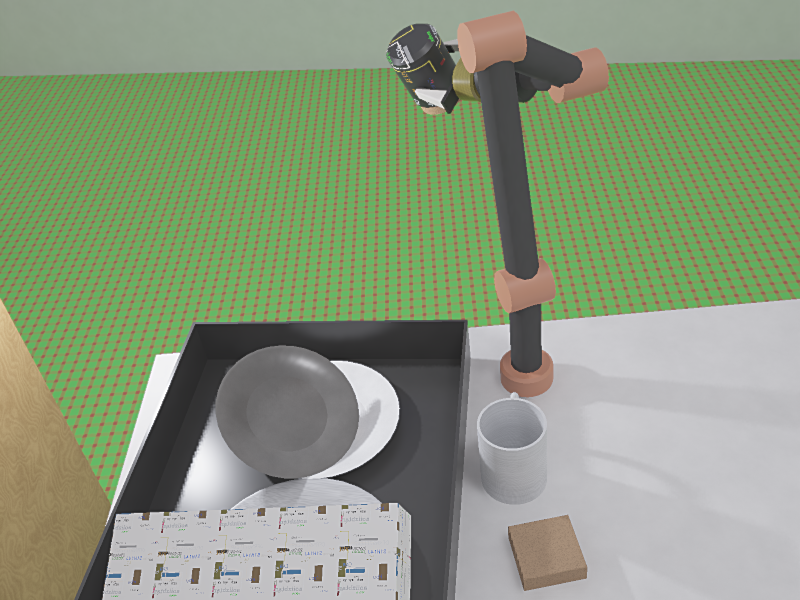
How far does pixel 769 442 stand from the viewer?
3.521 ft

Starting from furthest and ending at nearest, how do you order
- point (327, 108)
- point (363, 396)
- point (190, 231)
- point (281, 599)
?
point (327, 108)
point (190, 231)
point (363, 396)
point (281, 599)

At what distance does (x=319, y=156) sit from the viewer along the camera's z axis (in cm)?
315.2

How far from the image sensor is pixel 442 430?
45.00 inches

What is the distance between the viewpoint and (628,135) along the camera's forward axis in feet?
9.925

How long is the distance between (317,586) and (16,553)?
0.647m

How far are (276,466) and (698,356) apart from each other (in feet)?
1.951

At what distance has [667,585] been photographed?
94.3 cm

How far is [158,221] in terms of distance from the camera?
9.647ft

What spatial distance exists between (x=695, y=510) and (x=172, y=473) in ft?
2.160

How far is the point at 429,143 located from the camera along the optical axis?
10.286 ft

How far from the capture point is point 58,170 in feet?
10.791

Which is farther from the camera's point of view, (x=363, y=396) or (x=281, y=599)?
(x=363, y=396)

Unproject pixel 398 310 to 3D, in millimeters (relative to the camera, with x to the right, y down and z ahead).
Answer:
(-4, 30, 2449)

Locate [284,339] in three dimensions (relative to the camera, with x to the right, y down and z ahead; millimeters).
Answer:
(-168, 57, 1255)

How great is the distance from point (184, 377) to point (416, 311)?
127.5 cm

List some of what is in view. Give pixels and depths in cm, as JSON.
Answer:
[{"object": "box", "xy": [547, 552], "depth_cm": 96.3}, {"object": "plate", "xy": [287, 412], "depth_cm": 113.3}]
